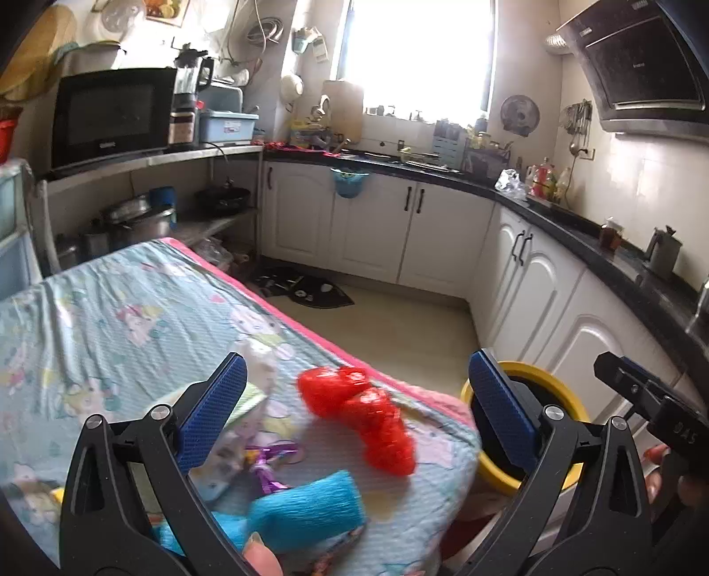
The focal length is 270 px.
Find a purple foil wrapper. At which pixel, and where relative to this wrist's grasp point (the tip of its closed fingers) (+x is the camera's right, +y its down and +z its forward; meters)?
(264, 468), offset (-0.070, 0.112, 0.040)

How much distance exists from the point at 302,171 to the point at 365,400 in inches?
52.43

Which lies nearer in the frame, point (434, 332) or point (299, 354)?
point (299, 354)

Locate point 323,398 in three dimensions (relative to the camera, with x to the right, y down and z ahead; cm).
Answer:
(-2.8, 10.9, 23.7)

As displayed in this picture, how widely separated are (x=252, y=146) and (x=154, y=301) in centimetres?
112.7

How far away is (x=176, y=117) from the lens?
0.71 meters

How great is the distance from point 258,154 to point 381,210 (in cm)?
74.0

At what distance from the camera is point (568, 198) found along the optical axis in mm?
1169

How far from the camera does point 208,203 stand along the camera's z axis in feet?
3.93

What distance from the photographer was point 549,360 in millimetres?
567

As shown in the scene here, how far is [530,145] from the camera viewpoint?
1429 mm

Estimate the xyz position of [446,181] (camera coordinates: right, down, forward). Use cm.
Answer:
(45.1, -49.3, 122.3)

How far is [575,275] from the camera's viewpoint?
52.5 cm

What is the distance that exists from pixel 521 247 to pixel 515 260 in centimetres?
6.5

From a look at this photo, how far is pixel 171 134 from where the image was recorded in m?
0.73

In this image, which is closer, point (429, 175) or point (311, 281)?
point (429, 175)

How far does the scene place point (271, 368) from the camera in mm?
243

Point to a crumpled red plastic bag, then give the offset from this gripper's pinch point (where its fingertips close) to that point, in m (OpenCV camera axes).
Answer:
(359, 416), offset (0.005, 0.085, 0.092)

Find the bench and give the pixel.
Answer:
(111,310)
